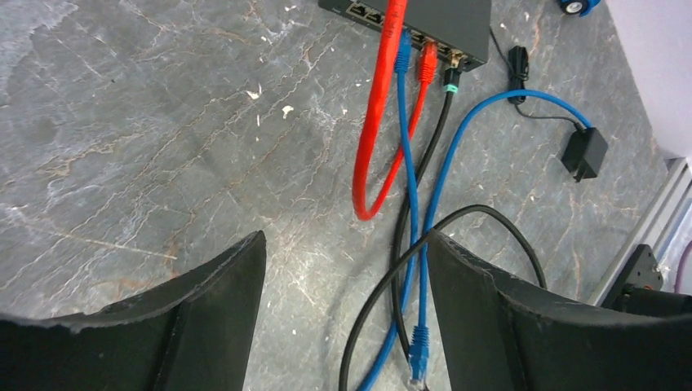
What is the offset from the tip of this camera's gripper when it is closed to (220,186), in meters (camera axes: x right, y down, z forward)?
(-0.082, -0.025, 0.077)

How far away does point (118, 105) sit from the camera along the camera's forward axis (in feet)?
0.665

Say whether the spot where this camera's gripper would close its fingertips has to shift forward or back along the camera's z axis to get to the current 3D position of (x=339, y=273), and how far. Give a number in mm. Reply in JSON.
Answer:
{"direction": "forward", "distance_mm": 113}

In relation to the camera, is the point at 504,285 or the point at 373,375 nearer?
the point at 504,285

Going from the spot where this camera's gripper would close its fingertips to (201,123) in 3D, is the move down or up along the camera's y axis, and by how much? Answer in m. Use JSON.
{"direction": "up", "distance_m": 0.065}

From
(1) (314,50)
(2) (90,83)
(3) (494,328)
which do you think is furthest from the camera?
(1) (314,50)

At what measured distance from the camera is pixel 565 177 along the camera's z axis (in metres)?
0.410

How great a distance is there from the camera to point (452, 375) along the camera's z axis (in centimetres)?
11.3

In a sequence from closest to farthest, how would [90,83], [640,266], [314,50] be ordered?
[90,83] < [314,50] < [640,266]

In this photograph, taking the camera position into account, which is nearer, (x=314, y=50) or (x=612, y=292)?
(x=314, y=50)

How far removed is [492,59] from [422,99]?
4.72 inches

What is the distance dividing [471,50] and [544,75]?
0.149 meters

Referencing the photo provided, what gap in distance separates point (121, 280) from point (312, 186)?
13.0 cm

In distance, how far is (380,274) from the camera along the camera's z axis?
0.280m

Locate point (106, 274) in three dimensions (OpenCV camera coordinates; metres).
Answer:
(-0.136, 0.043, 0.195)

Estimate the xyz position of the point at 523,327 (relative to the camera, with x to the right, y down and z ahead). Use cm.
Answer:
(3.3, 2.5, 6.7)

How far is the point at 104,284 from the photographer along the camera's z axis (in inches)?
7.63

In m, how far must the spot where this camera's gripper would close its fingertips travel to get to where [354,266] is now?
0.125

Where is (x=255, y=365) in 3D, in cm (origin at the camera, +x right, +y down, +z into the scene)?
(-6.3, 11.0, 23.0)

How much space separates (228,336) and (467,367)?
6.8cm

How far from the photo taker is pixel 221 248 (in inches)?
8.84

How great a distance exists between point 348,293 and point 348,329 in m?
0.027

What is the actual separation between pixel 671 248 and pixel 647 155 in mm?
144

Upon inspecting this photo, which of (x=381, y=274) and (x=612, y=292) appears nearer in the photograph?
(x=381, y=274)

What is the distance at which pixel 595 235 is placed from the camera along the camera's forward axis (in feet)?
1.418

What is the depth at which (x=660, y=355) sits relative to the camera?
0.137 feet

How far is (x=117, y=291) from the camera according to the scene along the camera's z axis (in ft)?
0.644
